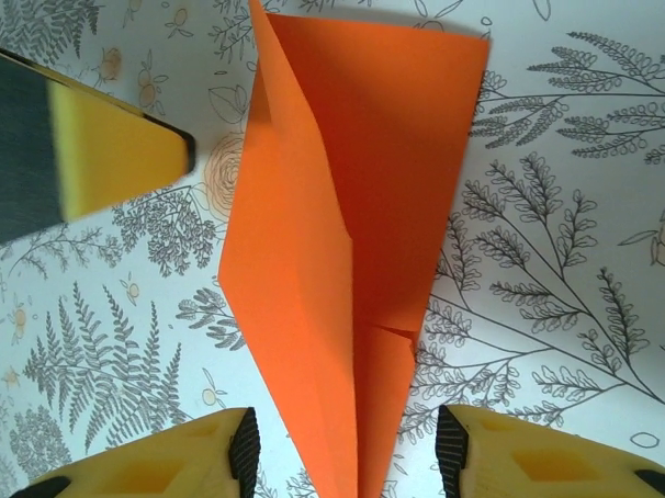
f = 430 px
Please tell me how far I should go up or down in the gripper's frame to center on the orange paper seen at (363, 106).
up: 57 millimetres
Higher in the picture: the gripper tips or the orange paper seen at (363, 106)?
the orange paper seen at (363, 106)
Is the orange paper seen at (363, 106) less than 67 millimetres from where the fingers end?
nope
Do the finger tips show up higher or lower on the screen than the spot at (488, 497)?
higher
